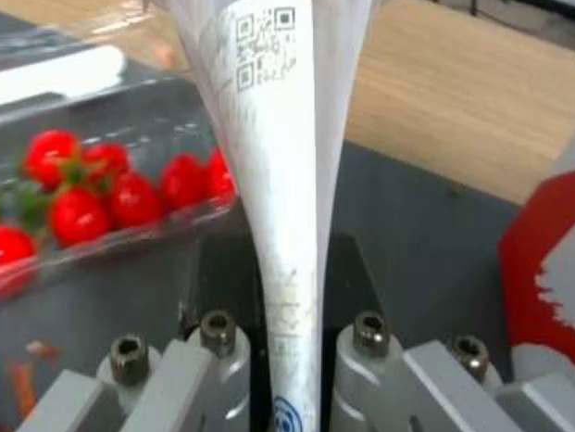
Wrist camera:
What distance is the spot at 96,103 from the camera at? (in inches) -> Close to 12.5 in.
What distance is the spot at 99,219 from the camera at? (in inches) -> Close to 9.4 in.
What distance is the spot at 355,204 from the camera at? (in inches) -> Close to 12.9 in.
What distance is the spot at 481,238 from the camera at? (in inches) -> Close to 13.3 in.
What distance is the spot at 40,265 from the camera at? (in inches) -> Close to 8.7 in.
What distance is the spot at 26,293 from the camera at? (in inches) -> Close to 9.0 in.
